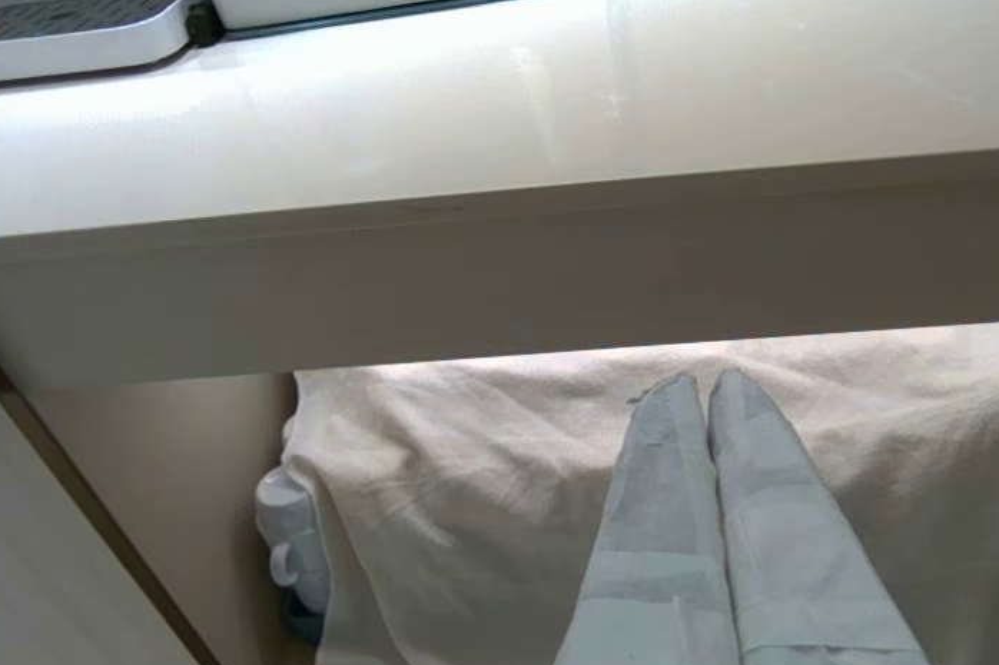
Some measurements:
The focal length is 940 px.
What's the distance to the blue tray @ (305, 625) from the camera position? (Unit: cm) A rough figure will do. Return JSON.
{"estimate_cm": 86}
